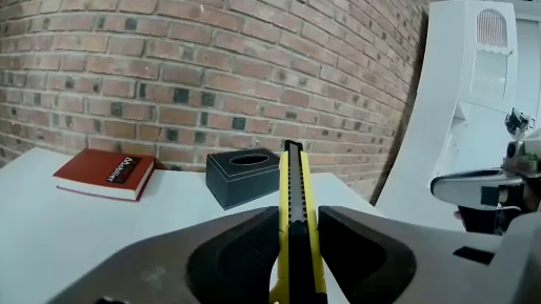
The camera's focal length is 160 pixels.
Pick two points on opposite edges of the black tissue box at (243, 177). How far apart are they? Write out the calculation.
Actual span ≈ 14.1 cm
Opposite edges: (240, 149), (246, 202)
Apparent span = √((246 − 240)² + (202 − 149)²) = 53 px
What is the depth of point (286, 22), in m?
0.440
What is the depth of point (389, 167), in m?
1.013
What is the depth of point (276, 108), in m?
0.516
